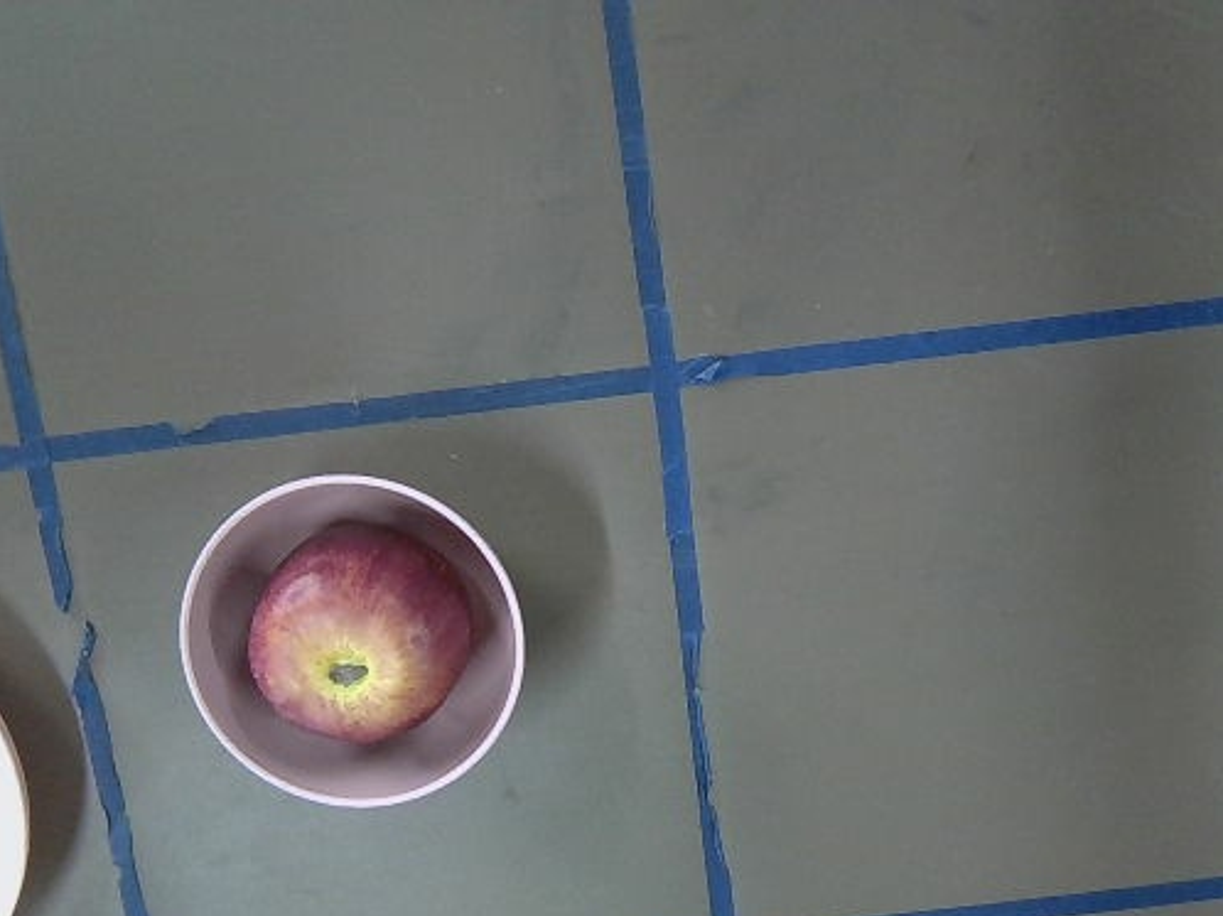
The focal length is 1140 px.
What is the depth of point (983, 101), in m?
0.413
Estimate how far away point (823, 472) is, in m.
0.439
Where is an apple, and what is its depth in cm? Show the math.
Pixel: (362, 627)
Edge pixels: (313, 730), (409, 537)
Apparent size = sqrt((409 - 313)**2 + (730 - 537)**2) = 216 px
Real size ~ 7.4 cm
Distance from the camera = focal length * real size / apparent size = 1140 * 7.4 / 216 = 39.1 cm
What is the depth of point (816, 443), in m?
0.436
